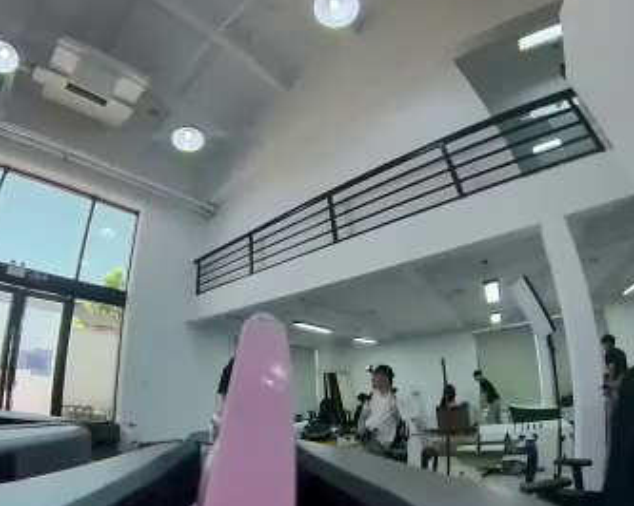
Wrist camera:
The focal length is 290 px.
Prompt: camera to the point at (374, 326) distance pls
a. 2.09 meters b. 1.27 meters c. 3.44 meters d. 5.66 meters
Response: d

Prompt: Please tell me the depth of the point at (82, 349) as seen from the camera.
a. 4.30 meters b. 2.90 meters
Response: b

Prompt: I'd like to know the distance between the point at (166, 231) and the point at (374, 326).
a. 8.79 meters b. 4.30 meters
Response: b

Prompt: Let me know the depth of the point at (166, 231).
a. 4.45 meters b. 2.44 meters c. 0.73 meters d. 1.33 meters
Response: a

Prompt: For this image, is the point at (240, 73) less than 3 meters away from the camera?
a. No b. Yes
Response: a

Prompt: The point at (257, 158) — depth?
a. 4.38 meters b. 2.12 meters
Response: a

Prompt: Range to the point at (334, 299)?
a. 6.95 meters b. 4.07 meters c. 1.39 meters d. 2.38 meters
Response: b

